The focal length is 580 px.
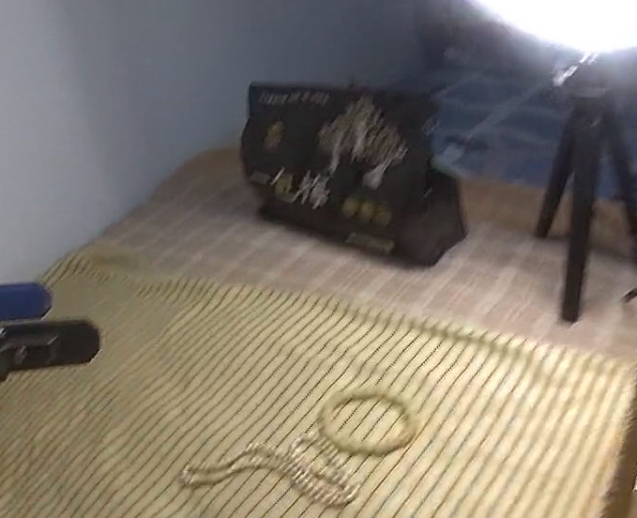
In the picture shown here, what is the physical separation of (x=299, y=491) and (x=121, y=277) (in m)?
0.341

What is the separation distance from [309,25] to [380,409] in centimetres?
76.5

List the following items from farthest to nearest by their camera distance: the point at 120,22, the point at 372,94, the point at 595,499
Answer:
the point at 120,22 → the point at 372,94 → the point at 595,499

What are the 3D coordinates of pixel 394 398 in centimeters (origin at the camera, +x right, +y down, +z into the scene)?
(4.9, 9.0, 36.4)

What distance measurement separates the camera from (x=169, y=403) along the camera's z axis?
40.6 centimetres

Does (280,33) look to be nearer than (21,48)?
No

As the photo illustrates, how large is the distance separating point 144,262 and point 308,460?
33.0 cm

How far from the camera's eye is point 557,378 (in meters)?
0.351

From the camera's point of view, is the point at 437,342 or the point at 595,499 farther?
the point at 437,342

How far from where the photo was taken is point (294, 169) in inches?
22.38

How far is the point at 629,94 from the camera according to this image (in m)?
0.973

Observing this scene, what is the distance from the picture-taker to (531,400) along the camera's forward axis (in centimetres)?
34.1

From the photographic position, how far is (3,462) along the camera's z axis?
0.385 metres

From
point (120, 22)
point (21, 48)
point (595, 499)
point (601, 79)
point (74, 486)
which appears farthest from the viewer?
point (120, 22)

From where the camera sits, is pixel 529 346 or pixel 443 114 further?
pixel 443 114

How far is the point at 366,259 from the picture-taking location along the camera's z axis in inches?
20.69

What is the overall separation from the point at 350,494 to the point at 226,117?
65.9 cm

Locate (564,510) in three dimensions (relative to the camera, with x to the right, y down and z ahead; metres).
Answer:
(0.131, 0.133, 0.267)

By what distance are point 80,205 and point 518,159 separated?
54.8 cm

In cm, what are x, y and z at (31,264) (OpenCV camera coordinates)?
(-34.0, -1.3, 62.7)

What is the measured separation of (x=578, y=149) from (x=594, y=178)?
0.99 inches

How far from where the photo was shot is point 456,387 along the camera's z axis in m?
0.363

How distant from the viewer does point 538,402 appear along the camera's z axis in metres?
0.339
